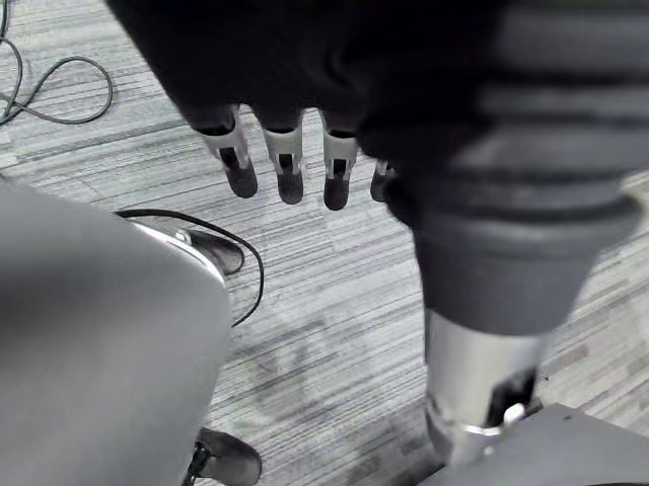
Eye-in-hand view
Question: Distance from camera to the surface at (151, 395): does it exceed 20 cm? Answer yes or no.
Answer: no

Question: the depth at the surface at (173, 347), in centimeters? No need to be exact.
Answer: roughly 15 cm

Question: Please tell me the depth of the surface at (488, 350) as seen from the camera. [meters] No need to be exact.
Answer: roughly 0.06 m

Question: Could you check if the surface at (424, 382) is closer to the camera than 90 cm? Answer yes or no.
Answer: yes

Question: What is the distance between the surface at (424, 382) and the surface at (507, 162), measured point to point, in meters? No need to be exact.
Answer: roughly 0.64 m

